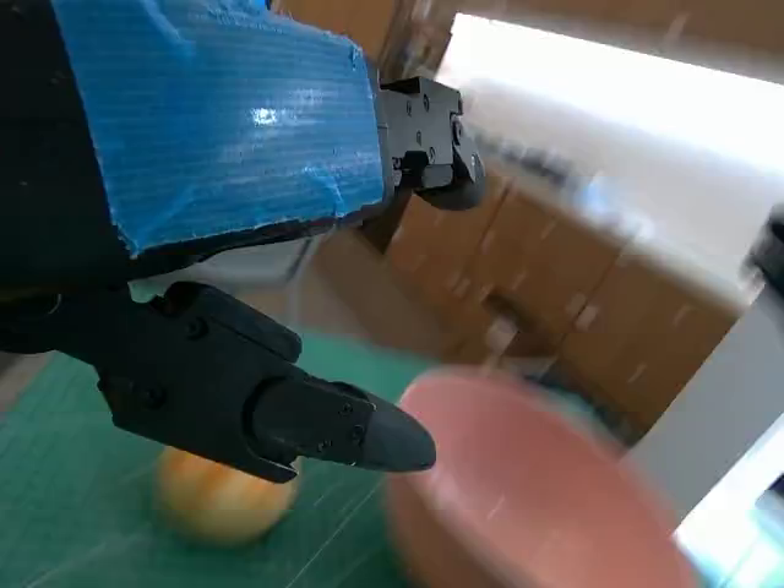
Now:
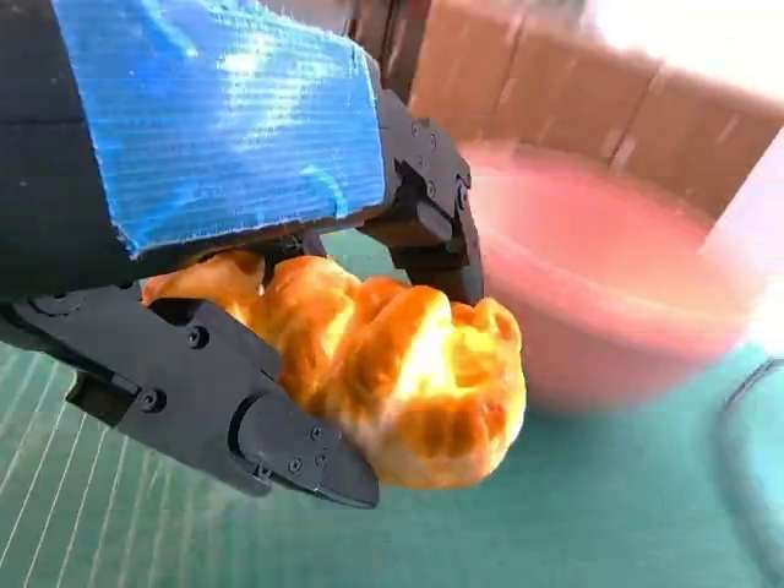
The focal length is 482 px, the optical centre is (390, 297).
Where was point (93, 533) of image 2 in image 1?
out of view
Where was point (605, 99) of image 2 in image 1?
[575, 265]
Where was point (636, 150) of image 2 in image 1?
[597, 317]
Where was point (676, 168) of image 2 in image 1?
[633, 340]
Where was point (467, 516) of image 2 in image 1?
out of view
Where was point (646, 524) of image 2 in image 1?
out of view
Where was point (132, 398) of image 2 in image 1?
on the gripper
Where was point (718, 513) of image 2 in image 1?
out of view
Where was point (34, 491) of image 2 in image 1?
out of view
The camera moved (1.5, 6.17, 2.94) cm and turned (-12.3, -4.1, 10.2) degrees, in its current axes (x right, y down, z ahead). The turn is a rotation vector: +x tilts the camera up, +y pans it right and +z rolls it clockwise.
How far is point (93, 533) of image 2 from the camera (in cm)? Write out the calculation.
Match in image 1: out of view, so can't triangulate
Depth ≈ 18.0 cm
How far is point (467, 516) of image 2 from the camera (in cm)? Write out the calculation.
Match in image 1: out of view, so can't triangulate
Depth ≈ 22.3 cm
